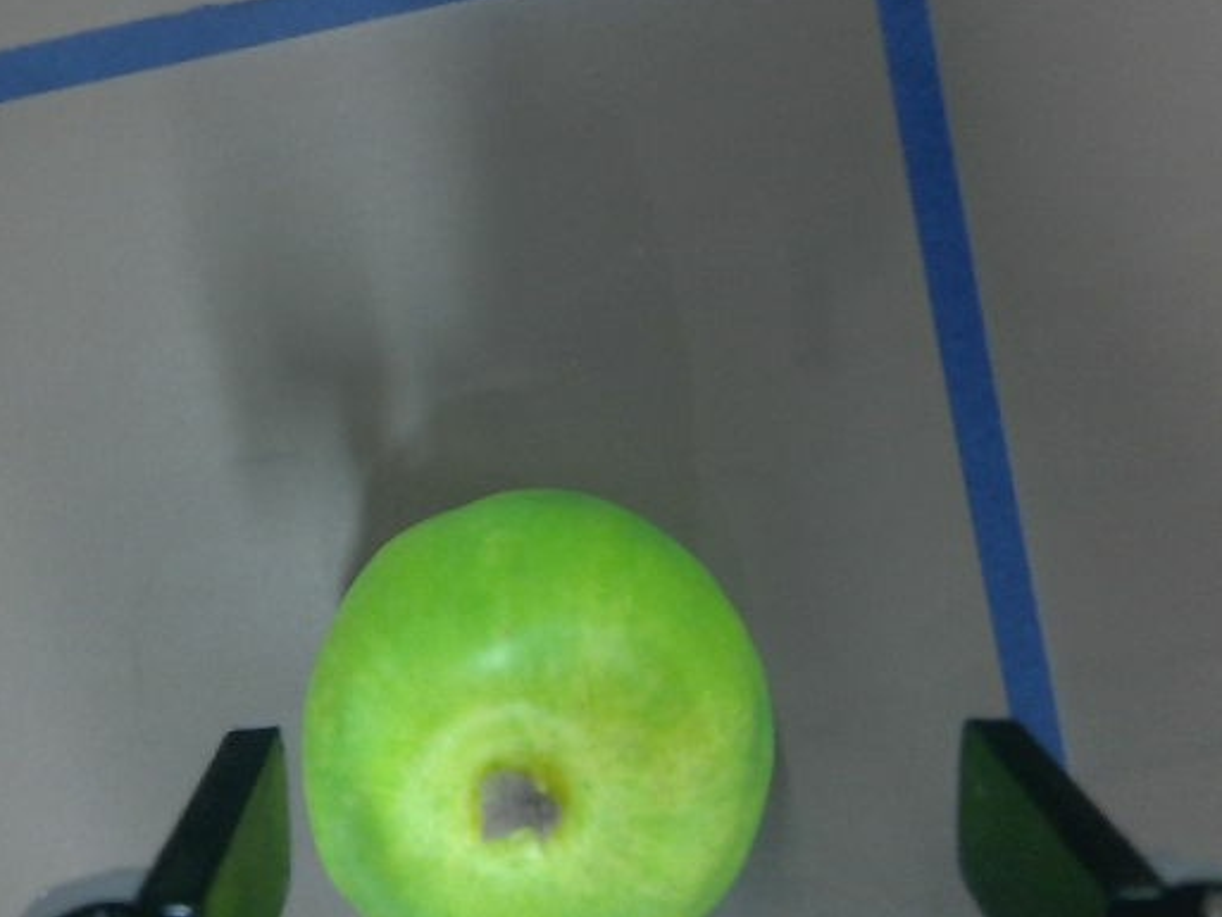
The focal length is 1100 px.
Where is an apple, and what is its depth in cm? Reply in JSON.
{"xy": [537, 730], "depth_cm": 16.2}
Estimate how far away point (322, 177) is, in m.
0.211
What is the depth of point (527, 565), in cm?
17.1
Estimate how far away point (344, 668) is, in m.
0.174
